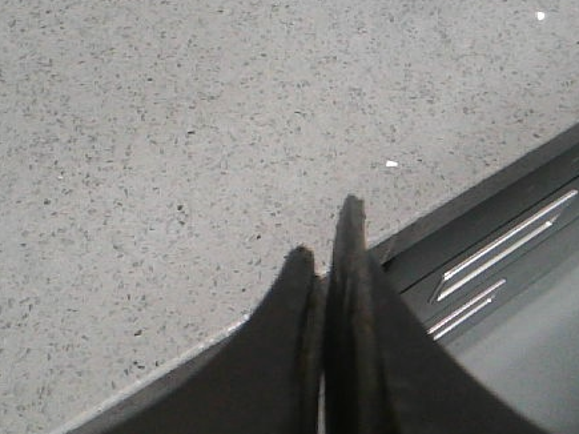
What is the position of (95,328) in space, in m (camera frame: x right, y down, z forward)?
(-0.081, 0.046, 0.290)

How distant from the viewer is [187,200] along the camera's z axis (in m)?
0.32

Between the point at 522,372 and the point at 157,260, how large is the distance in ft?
3.25

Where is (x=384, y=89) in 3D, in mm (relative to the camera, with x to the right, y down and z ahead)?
(50, -68, 341)

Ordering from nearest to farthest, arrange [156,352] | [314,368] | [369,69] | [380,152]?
[314,368] → [156,352] → [380,152] → [369,69]

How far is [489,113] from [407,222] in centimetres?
7.9

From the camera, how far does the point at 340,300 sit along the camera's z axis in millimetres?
111

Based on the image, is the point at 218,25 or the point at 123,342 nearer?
the point at 123,342

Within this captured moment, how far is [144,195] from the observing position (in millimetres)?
316

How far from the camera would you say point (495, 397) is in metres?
0.07

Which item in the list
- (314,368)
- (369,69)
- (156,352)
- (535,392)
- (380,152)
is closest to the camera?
(314,368)

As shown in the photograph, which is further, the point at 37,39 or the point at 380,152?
the point at 37,39

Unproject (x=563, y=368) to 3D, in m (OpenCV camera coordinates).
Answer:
(0.477, 0.261, 1.144)

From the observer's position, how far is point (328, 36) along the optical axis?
0.36 meters

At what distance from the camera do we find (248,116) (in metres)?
0.33

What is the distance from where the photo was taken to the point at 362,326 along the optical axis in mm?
91

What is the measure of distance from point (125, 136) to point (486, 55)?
198mm

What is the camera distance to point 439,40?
1.165 ft

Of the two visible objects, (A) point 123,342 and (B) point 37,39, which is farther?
(B) point 37,39

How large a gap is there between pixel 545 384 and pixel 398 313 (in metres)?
1.15

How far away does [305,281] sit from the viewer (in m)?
0.11

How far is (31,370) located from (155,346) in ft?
0.16

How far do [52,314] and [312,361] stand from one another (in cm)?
22.3
